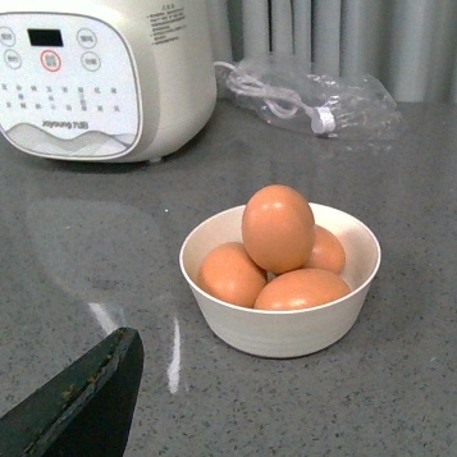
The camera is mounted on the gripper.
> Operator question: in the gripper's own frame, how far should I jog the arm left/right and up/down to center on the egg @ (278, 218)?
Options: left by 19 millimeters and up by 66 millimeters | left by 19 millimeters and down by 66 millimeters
left by 19 millimeters and down by 66 millimeters
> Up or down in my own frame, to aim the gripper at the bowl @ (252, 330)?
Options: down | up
down
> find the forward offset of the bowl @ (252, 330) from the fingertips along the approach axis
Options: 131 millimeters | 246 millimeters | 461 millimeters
131 millimeters
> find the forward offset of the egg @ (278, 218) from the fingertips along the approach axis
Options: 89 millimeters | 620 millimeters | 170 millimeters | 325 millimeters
170 millimeters
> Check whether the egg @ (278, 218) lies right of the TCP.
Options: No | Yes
No
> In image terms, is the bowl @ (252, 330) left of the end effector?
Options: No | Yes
Yes
